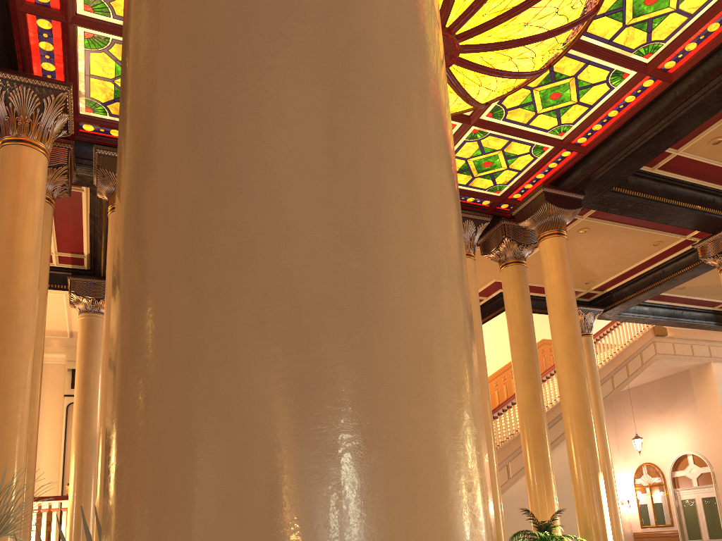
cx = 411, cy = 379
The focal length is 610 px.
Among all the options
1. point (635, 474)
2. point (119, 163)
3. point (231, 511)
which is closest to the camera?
point (231, 511)

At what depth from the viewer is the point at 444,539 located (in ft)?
1.50

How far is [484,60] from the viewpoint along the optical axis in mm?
4988

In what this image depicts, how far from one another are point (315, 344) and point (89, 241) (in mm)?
9144

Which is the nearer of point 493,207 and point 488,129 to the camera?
point 488,129

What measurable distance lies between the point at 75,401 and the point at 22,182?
422 cm

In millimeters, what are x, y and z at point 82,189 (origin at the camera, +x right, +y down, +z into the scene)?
(-3817, -2211, 7110)

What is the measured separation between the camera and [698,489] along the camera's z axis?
17.0 meters

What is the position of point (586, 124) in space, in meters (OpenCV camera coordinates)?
(1.91, -2.80, 6.71)

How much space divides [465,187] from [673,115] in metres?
2.50

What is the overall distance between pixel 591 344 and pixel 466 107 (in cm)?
690

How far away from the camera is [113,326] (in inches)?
21.1

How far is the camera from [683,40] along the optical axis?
18.4 feet

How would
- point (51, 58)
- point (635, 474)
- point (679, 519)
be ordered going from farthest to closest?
point (635, 474), point (679, 519), point (51, 58)

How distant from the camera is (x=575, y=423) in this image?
22.8 ft

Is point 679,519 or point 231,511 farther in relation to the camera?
point 679,519

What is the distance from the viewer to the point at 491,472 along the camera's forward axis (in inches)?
283

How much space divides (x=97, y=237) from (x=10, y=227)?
11.6ft

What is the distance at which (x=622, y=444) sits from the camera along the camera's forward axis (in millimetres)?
19391

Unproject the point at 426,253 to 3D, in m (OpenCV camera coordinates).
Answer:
(0.01, -0.11, 0.52)

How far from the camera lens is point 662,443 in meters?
18.0

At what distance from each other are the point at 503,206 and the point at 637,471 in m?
13.0
